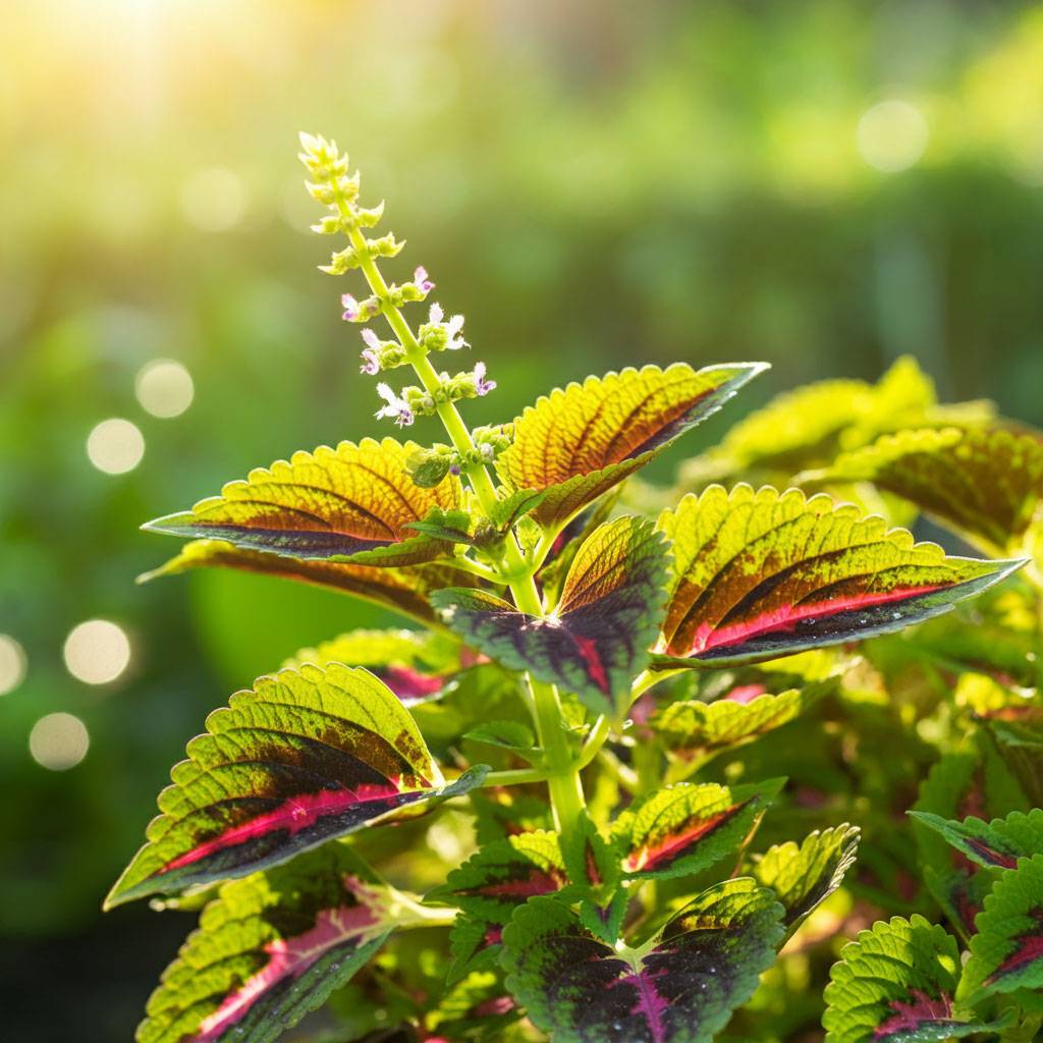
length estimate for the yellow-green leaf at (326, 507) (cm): 6.8
